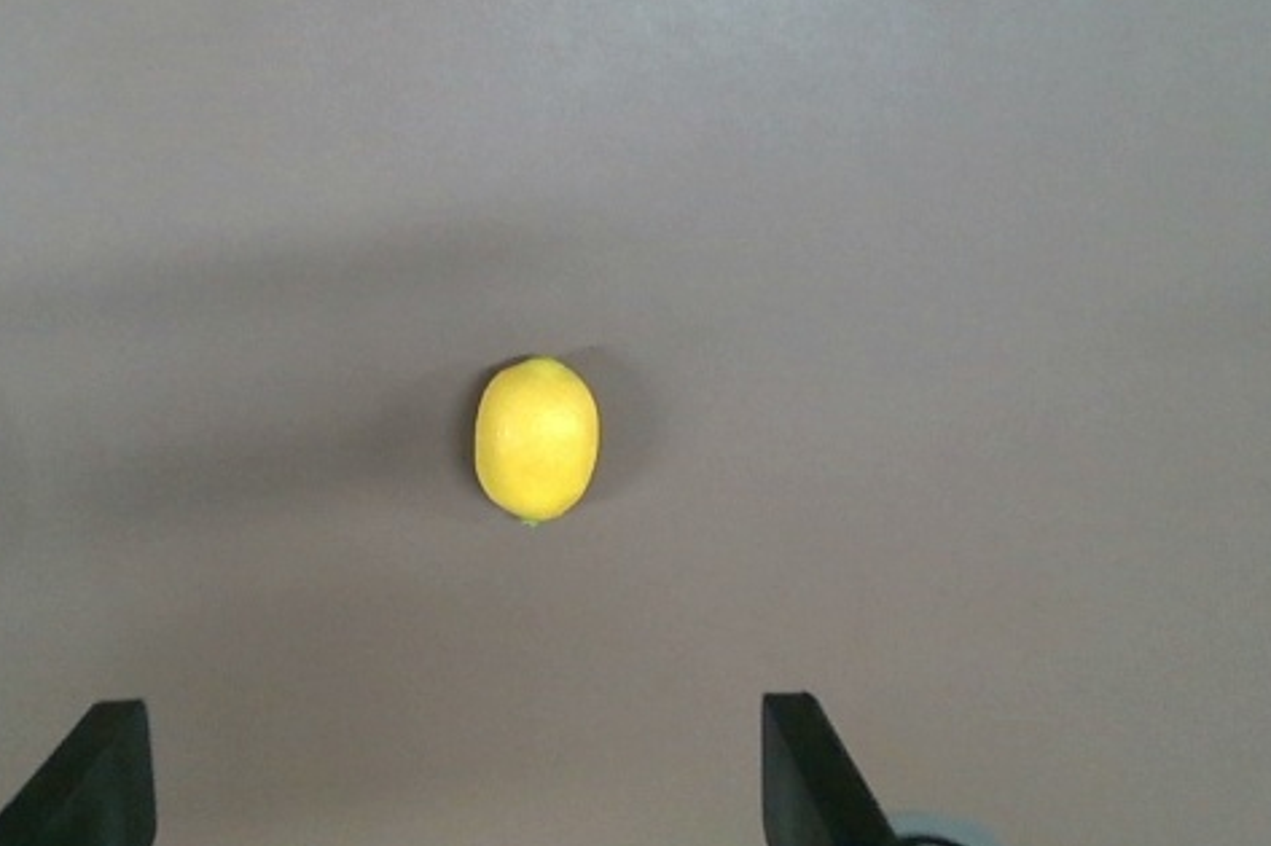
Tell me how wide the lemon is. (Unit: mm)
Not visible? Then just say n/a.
The lemon is roughly 64mm across.
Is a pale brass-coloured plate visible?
no
